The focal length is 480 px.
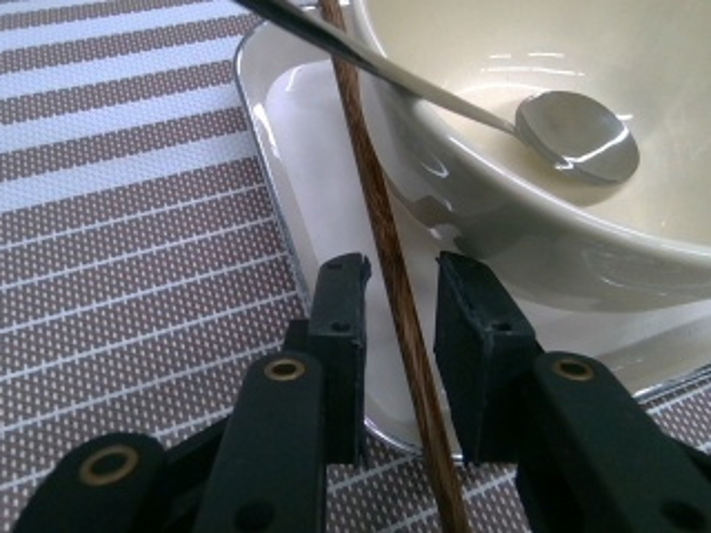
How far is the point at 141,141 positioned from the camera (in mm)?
155

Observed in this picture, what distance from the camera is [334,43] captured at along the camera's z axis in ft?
0.218

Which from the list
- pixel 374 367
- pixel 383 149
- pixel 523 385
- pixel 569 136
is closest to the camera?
pixel 523 385

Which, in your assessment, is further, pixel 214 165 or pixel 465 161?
pixel 214 165

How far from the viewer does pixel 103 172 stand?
0.486 ft

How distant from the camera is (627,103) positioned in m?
0.155

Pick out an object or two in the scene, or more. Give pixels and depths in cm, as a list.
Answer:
- spoon [576, 134]: 14.8 cm
- brown chopstick [385, 238]: 10.5 cm

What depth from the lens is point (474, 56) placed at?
0.148 meters

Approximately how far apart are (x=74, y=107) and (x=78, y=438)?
0.108 m

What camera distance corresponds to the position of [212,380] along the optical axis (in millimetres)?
123

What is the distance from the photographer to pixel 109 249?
0.136m

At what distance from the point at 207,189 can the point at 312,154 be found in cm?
3.5

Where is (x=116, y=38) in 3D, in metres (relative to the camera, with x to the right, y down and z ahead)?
(-0.088, -0.084, 0.175)

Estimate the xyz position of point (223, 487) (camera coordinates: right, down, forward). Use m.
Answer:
(-0.013, 0.023, 0.049)

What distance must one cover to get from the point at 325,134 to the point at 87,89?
8.3 cm

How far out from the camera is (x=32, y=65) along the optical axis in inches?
6.52

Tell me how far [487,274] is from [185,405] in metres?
0.080

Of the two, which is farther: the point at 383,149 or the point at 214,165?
the point at 214,165
